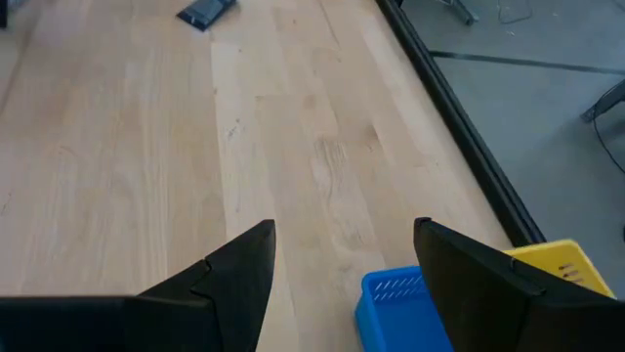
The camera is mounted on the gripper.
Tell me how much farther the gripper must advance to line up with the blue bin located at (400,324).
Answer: 108 mm
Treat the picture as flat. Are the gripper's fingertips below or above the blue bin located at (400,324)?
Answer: Above
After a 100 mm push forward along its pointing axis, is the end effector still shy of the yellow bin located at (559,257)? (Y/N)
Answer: Y
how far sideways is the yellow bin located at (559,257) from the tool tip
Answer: 218 mm to the right
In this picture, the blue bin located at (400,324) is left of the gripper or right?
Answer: Right
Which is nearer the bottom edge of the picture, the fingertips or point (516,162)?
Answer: The fingertips
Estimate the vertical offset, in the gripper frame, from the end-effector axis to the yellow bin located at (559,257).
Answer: 117 mm down
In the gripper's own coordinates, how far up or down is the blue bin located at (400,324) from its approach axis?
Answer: 152 mm down
